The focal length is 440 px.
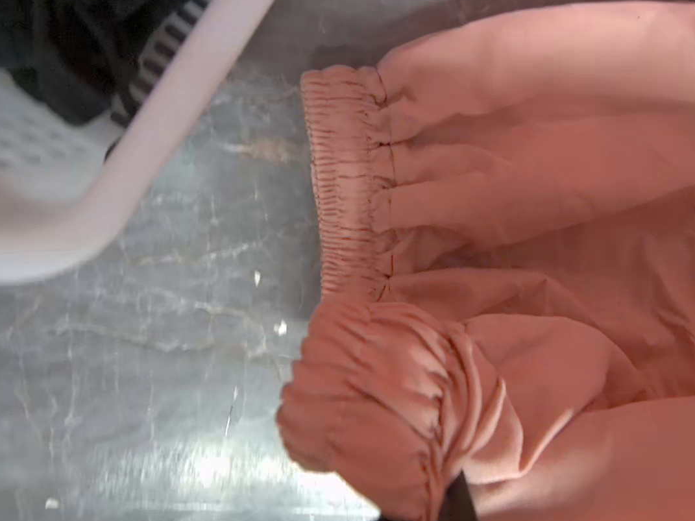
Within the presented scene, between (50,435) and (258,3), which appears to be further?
(50,435)

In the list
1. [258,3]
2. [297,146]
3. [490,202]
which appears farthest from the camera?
[297,146]

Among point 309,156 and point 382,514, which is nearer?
point 382,514

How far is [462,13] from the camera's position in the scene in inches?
9.41

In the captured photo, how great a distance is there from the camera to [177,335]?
0.25 m

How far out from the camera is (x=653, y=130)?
0.764 ft

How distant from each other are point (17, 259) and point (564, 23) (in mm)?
261

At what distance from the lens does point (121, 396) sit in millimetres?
256

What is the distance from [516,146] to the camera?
0.23 metres

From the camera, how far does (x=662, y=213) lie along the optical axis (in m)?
0.24

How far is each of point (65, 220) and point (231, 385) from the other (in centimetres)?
14.0

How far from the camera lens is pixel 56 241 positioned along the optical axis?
0.14 meters

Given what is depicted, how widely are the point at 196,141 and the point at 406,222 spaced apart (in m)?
0.12

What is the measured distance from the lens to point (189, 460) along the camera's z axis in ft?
0.86

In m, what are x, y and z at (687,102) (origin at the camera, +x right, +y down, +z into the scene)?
(0.210, -0.091, 0.233)

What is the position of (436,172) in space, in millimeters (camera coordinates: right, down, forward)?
(48, -44, 225)

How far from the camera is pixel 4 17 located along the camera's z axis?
0.16m

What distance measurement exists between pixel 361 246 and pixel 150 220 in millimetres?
109

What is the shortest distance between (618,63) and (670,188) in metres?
0.08

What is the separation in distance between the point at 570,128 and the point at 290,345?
197mm

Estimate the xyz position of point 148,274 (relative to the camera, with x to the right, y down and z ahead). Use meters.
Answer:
(-0.099, 0.005, 0.249)

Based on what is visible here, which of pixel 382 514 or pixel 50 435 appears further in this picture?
pixel 50 435

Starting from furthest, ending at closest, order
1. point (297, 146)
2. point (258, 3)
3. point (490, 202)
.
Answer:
point (297, 146)
point (490, 202)
point (258, 3)
